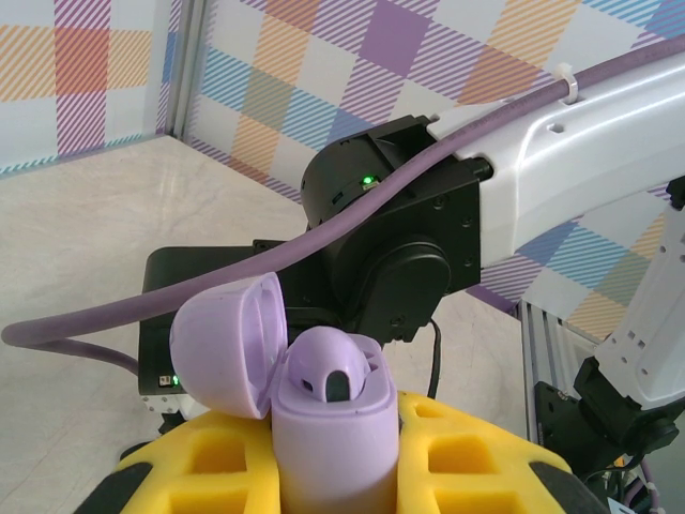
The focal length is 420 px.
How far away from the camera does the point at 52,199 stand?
20.48 inches

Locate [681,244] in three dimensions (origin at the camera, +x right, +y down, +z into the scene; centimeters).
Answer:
(24.3, -1.0, 29.2)

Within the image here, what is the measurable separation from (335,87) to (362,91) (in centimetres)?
4.8

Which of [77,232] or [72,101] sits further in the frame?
[72,101]

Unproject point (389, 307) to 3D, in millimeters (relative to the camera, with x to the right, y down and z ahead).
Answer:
(21, 19, 166)

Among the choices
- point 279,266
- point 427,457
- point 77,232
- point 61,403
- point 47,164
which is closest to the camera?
point 427,457

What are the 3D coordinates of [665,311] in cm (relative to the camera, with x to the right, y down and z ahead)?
(25.3, 4.0, 32.0)

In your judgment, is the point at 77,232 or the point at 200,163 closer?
the point at 77,232

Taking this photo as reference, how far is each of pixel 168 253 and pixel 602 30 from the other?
2.134 feet

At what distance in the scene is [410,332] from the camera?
0.18 m

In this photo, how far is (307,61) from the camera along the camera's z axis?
0.71 m

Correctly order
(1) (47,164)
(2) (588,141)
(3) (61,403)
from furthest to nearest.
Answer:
1. (1) (47,164)
2. (3) (61,403)
3. (2) (588,141)

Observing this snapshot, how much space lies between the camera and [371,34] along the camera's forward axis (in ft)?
2.17

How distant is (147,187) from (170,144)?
17.3 centimetres

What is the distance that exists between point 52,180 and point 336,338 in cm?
62.2

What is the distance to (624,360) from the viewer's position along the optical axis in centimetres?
37.9

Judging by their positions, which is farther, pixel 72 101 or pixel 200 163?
pixel 200 163

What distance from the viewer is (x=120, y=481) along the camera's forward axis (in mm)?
57

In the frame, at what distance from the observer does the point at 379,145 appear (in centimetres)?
18.7

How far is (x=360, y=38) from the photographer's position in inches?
26.38

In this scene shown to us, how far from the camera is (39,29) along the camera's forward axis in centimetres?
51.1

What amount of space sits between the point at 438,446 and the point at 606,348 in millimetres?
414

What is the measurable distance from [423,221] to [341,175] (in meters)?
0.04
